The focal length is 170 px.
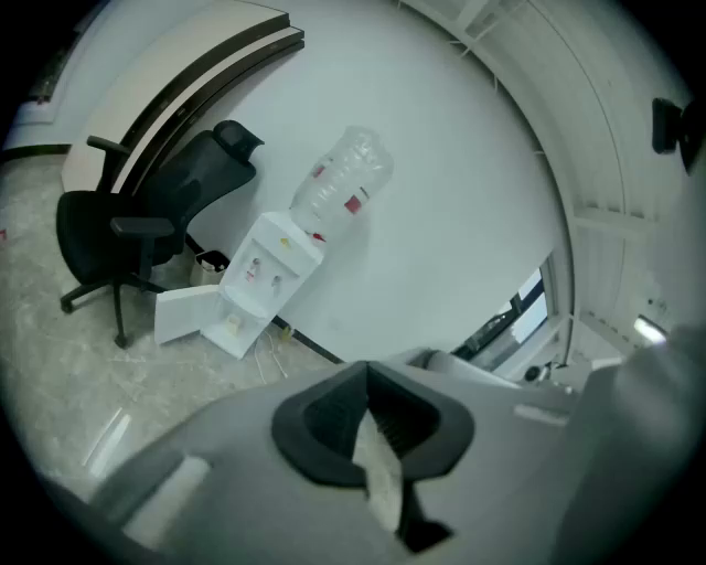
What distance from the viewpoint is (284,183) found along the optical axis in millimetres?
897

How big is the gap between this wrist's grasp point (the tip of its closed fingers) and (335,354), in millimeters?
1420

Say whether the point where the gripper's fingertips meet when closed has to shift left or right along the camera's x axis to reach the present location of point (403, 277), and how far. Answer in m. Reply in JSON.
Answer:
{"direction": "right", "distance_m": 0.325}

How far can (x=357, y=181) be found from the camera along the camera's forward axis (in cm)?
56.9

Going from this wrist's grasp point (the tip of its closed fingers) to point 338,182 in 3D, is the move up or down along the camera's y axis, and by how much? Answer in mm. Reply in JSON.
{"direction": "up", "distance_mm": 419}

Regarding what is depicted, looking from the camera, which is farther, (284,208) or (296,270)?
(284,208)

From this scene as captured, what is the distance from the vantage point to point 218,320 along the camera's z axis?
0.797 metres

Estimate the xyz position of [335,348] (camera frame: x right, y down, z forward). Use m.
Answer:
(-0.180, 0.570, 1.359)

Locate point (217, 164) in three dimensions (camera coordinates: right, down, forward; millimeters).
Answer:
(-701, -587, 590)

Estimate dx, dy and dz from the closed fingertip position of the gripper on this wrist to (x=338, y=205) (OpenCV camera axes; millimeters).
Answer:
(-81, -343, 495)

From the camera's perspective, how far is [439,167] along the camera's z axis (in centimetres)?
91.6

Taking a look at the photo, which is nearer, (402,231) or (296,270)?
(296,270)

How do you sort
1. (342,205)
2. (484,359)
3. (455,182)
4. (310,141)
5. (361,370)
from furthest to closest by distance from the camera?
(484,359) > (455,182) > (310,141) > (342,205) > (361,370)

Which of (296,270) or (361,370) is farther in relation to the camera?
(296,270)

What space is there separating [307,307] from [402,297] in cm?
71.6

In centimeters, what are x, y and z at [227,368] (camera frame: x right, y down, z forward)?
(-72.0, 48.4, 73.1)

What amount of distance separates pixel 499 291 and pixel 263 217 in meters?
1.928

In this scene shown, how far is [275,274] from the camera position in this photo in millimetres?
655

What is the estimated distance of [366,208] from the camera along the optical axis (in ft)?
3.253

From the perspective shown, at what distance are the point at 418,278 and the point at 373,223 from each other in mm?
524

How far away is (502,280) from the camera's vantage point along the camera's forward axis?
50.86 inches

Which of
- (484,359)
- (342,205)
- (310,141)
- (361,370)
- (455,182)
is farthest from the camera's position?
(484,359)

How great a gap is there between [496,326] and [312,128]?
311.8 cm

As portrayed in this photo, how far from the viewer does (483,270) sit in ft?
4.027

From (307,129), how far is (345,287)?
1062mm

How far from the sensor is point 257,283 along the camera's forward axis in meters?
0.667

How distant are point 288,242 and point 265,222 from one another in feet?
0.375
